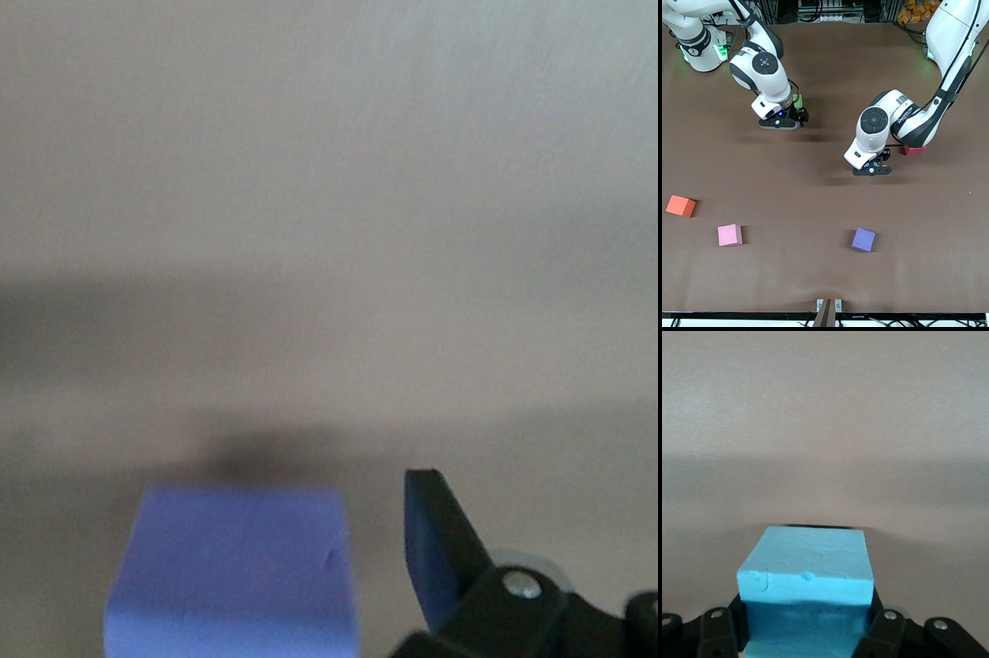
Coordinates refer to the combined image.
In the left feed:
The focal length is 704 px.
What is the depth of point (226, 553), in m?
0.16
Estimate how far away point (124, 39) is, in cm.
20.3
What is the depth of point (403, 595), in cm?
21.3
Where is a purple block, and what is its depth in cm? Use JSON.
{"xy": [234, 577], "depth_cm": 15.1}
